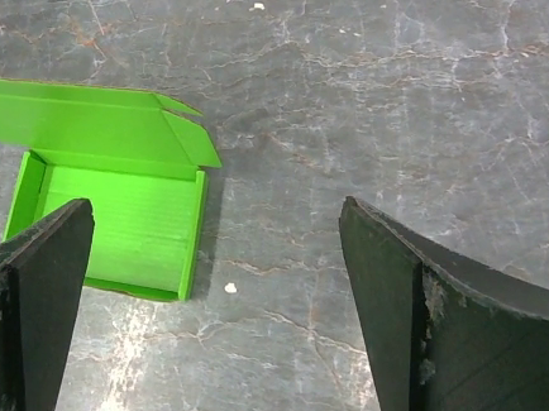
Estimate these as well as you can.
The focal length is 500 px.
Question: Quick one: is the lime-green thin card paper box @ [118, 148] leftward of the tool tip? (Y/N)
Answer: Y.

Question: What's the along-axis gap between the gripper tips and the lime-green thin card paper box?
Answer: 11.5 centimeters.

